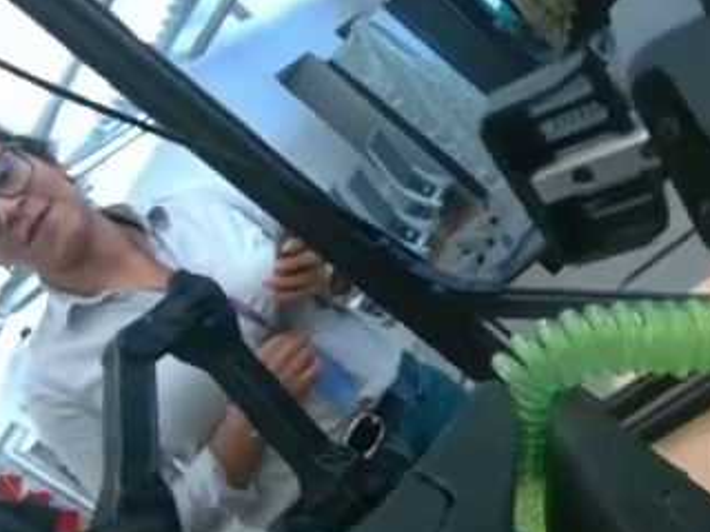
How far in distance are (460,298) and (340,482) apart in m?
0.249

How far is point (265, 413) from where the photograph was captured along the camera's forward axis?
74.2 centimetres

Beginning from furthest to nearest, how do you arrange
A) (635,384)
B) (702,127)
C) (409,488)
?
(635,384) → (702,127) → (409,488)

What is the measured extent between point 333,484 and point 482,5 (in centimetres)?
452.0

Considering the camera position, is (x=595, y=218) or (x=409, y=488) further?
(x=595, y=218)

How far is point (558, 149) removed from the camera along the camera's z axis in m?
0.191

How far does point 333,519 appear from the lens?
0.720 m

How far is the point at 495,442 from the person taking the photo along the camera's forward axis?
81 mm

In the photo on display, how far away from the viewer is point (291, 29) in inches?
187.35

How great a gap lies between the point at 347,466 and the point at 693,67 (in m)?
0.629

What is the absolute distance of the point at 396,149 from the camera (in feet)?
15.893

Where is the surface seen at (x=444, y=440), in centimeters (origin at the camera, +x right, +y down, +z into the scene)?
(1.1, 2.0, 8.2)

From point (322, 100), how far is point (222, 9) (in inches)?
31.65

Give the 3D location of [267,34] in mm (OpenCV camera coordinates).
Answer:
(-531, -1470, 4766)

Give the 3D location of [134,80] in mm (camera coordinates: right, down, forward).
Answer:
(-158, -135, 563)

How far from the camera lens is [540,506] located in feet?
0.308

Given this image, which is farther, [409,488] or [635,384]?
[635,384]

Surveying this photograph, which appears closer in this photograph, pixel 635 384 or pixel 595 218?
pixel 595 218

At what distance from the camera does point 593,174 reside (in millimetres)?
190

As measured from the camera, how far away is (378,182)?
4.695 m

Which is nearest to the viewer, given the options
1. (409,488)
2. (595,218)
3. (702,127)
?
(409,488)

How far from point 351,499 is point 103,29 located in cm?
46.4

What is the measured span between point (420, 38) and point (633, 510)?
16.395 ft
